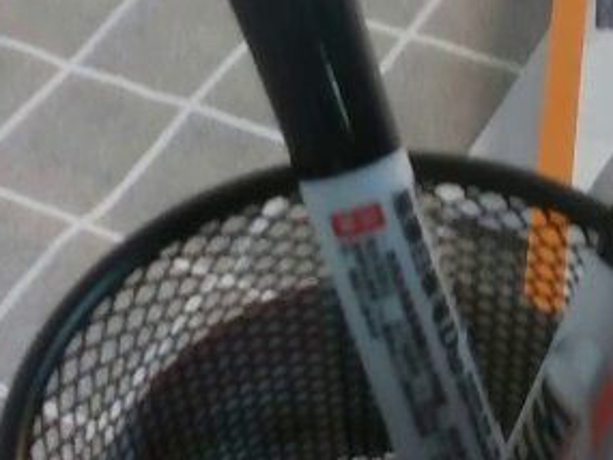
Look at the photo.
Input: Which object has the greater depth, pixel (59, 151) or pixel (231, 190)? Reply in plain English.
Output: Ranking pixel (59, 151) and pixel (231, 190) by depth, the farther comes out as pixel (59, 151).
Input: Pixel (547, 155) or pixel (325, 20), which one's closer? Reply in plain English.
Output: Measured from the camera, the closer of pixel (325, 20) and pixel (547, 155) is pixel (325, 20).
Input: Find the depth of pixel (601, 321). [inches] Reply in plain English.
Output: The estimated depth of pixel (601, 321) from the camera is 5.9 in.
Input: need distance pixel (59, 151) to pixel (325, 20)
[inches] Reply in plain English.
Output: The segment joining pixel (59, 151) and pixel (325, 20) has a length of 7.2 in.
Input: Which one is farther, camera-wise: pixel (540, 130) or pixel (474, 190)? Reply in plain English.
Output: Of pixel (540, 130) and pixel (474, 190), the one with the larger depth is pixel (540, 130).
Input: How far from pixel (601, 321) is pixel (540, 130)? [inches] Reply in plain English.
Output: The straight-line distance between pixel (540, 130) and pixel (601, 321) is 5.5 in.
